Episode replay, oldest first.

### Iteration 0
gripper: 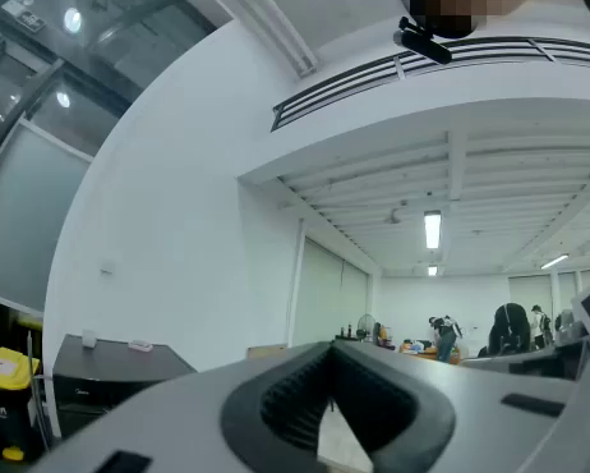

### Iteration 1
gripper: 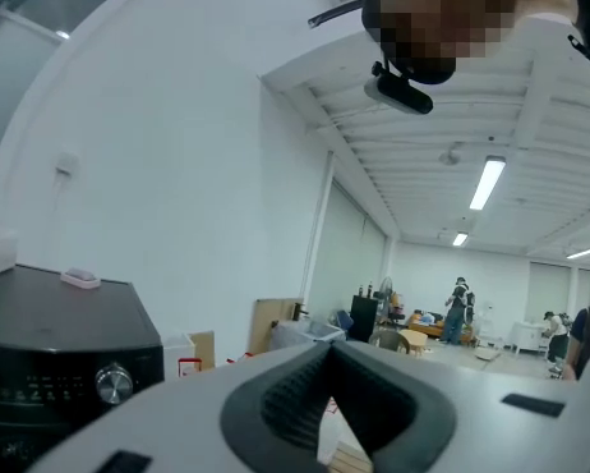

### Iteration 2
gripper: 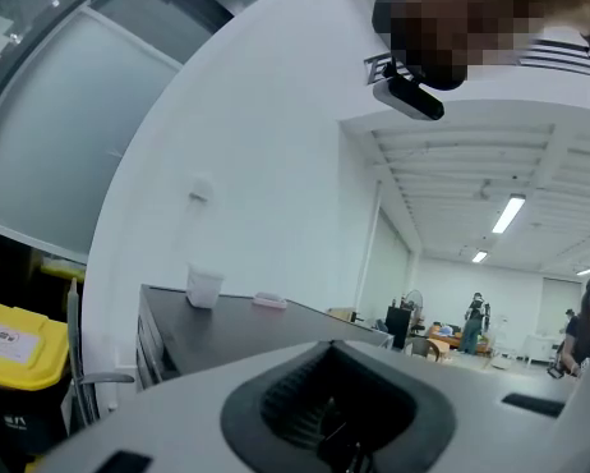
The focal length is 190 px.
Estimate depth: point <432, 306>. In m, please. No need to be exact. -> Around 4.1 m
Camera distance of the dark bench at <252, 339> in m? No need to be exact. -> Around 0.3 m
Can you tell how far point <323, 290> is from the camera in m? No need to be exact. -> Around 1.5 m
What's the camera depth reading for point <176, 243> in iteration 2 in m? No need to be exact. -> Around 0.8 m
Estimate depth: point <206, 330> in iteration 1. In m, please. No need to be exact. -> Around 1.1 m
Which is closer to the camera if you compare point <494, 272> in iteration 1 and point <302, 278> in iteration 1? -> Point <302, 278> in iteration 1
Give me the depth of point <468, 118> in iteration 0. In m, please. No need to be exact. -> Around 0.7 m
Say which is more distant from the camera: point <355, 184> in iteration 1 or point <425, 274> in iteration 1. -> Point <425, 274> in iteration 1
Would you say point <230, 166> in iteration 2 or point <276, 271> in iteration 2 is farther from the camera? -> Point <276, 271> in iteration 2
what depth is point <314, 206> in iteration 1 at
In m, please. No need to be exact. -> Around 1.9 m
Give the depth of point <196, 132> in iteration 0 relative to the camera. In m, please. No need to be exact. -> Around 1.5 m
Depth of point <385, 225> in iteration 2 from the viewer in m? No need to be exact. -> Around 2.9 m
